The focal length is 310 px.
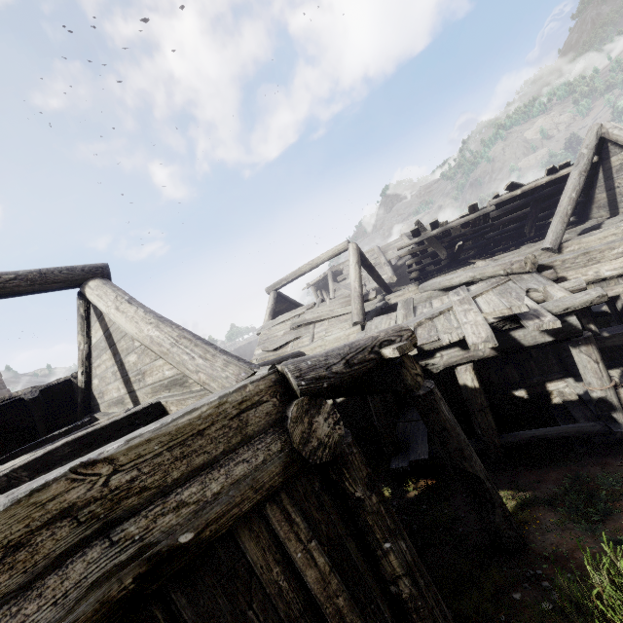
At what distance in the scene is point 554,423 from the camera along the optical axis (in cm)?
761

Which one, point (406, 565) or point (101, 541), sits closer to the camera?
point (101, 541)

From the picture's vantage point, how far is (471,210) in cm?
1288

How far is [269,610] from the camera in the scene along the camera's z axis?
2121 mm

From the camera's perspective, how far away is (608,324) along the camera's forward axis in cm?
1270

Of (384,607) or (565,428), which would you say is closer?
(384,607)

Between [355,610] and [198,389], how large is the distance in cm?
247

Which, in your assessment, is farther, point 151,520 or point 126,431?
point 126,431

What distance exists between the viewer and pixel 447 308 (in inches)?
312

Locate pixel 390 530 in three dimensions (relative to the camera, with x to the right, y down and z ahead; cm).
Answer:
(73, 202, 288)

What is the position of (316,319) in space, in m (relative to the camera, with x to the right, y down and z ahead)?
(0.20, 0.31, 11.63)

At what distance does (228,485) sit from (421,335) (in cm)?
627

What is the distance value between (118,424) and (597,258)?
1056 centimetres

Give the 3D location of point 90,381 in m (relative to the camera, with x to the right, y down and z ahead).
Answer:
(-5.26, 1.65, 7.39)

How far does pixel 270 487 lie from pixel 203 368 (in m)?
1.32

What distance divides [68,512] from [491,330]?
6.70m

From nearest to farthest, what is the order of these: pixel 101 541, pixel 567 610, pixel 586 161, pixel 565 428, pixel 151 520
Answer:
pixel 101 541
pixel 151 520
pixel 567 610
pixel 565 428
pixel 586 161

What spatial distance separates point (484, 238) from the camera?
14.7 meters

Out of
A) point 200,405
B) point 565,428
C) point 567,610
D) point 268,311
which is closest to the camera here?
point 200,405

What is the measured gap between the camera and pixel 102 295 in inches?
205

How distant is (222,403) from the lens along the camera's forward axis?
2.34m

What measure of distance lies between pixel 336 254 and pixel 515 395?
8.74 meters

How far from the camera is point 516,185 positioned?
474 inches
